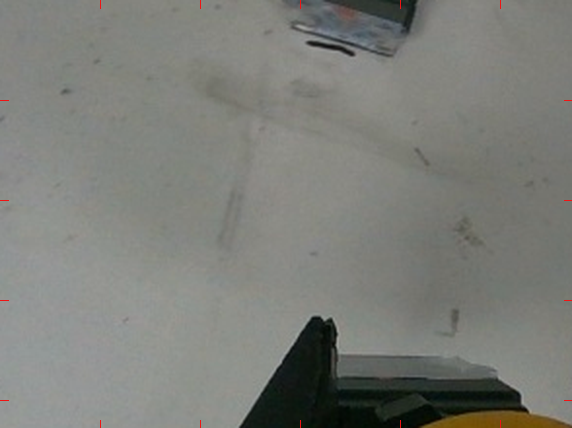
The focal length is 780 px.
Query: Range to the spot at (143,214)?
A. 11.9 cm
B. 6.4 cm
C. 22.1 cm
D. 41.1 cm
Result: C.
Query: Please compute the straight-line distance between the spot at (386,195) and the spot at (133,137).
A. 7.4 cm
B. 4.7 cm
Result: A.
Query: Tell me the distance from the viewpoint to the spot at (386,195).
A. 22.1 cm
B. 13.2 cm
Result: A.
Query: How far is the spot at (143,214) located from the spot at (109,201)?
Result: 1.0 cm
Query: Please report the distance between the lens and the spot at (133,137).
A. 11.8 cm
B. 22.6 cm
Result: B.
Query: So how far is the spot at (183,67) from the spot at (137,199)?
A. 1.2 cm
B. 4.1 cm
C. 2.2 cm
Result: B.
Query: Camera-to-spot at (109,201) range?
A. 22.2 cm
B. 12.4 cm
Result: A.
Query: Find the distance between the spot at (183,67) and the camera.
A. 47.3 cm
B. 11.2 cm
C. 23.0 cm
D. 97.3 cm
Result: C.
